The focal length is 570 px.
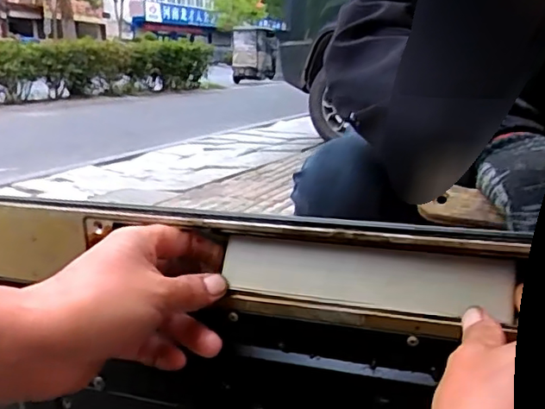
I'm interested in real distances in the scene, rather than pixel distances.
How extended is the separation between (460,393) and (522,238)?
93mm

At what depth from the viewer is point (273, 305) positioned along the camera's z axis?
33.0 centimetres

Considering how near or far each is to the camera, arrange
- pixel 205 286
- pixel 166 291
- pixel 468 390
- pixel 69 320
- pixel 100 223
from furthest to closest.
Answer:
pixel 100 223
pixel 205 286
pixel 166 291
pixel 69 320
pixel 468 390

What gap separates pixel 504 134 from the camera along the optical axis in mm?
452

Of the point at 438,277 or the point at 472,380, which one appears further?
the point at 438,277

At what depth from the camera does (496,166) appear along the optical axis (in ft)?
1.37

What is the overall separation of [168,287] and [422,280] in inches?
5.30

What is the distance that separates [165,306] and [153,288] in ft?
0.04

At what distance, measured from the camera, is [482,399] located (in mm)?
210

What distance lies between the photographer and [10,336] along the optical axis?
0.25m

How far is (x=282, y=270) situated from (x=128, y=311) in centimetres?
9.6

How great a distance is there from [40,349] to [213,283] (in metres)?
0.10

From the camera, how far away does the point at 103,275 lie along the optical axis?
275 millimetres

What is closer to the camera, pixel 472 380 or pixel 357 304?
pixel 472 380

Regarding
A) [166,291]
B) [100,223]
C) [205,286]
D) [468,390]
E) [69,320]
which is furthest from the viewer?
[100,223]

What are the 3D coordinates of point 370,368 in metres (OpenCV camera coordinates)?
(0.054, 0.091, 0.318)

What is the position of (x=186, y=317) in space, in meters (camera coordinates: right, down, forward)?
(-0.050, 0.066, 0.336)

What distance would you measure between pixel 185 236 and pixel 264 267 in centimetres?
5.0

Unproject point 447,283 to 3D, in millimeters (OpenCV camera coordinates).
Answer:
(93, 42, 304)

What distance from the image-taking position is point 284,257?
0.34m

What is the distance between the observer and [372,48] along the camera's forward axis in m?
0.57

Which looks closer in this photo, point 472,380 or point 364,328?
point 472,380

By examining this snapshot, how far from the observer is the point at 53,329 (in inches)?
10.01
